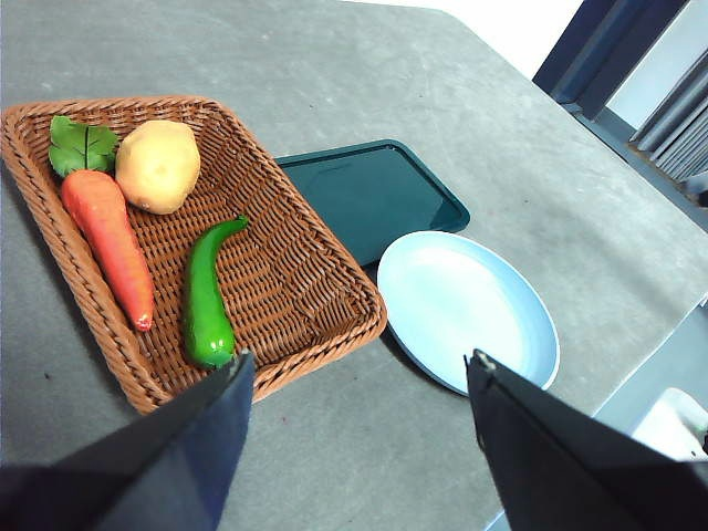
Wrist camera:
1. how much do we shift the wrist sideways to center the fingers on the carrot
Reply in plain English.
7.1 inches left to line up with the carrot.
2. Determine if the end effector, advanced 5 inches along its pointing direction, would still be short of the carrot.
yes
